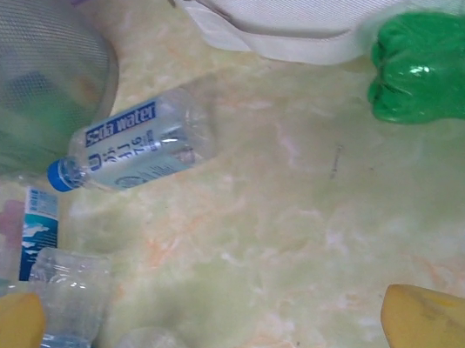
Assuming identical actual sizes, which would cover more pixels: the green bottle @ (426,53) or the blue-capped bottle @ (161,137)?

The green bottle

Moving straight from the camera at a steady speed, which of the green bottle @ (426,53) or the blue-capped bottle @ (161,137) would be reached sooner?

The green bottle

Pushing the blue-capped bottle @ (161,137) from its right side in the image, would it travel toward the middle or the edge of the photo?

The edge

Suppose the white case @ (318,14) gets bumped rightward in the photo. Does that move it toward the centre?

No

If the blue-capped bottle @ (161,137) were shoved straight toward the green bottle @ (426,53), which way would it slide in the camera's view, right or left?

Right

